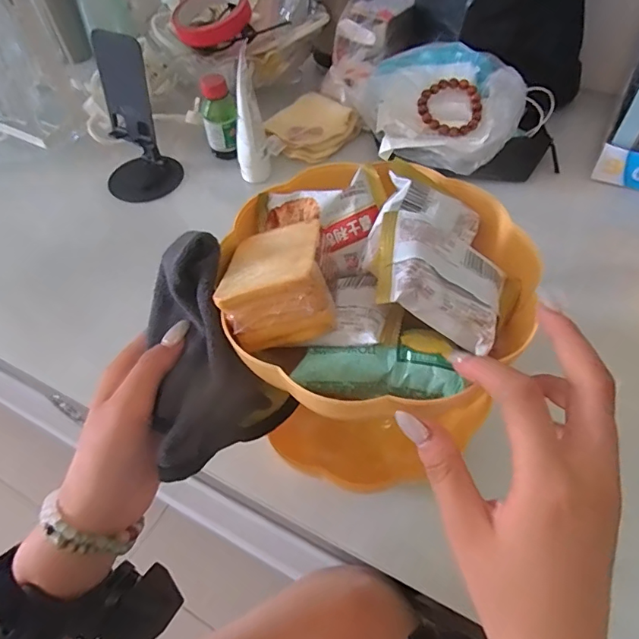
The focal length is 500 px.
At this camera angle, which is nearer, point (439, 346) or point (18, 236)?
point (439, 346)

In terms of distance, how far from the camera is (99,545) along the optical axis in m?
0.27

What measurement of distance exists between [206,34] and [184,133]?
19.8 cm

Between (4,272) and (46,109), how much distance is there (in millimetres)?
548

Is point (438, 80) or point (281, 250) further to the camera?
point (438, 80)

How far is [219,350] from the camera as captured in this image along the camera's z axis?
27.9cm

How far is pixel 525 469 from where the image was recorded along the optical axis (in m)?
0.20

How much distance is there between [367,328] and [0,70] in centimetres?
64.3

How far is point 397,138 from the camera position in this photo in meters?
0.55

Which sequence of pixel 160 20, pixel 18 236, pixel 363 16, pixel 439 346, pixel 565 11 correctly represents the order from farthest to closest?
1. pixel 18 236
2. pixel 160 20
3. pixel 363 16
4. pixel 565 11
5. pixel 439 346

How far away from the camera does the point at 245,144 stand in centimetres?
56.3

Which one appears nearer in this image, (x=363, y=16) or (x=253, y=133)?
(x=253, y=133)

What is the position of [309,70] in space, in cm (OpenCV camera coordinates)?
(-1.6, -38.0, 75.4)

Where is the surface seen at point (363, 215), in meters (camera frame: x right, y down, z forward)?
(0.028, -0.067, 0.320)

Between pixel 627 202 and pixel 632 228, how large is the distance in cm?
3.3

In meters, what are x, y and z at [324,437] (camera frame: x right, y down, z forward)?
(0.004, 0.091, 0.385)

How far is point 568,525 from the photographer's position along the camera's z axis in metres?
0.19

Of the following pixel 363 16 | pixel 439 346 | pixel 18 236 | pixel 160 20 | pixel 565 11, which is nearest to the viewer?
pixel 439 346

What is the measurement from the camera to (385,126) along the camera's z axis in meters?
0.56

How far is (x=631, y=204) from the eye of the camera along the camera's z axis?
1.857ft

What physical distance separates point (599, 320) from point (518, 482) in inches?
14.54

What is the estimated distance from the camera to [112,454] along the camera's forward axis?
26.3 centimetres

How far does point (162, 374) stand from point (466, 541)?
175 millimetres
